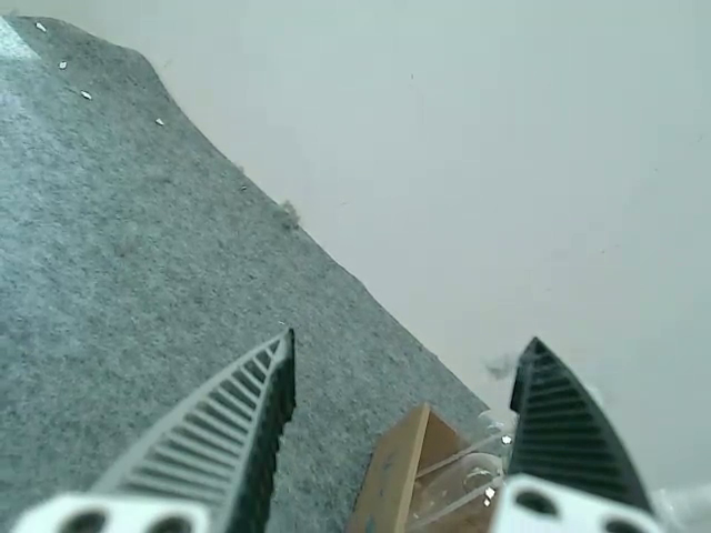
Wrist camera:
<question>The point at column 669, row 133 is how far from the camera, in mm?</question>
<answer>407mm</answer>
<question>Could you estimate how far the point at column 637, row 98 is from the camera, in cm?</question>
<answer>41.4cm</answer>
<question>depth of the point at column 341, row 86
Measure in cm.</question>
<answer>50.3cm</answer>
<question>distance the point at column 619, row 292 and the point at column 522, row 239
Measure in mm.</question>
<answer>97mm</answer>
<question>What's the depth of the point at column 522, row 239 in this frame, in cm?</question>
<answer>47.7cm</answer>
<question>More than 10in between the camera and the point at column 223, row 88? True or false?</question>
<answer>true</answer>
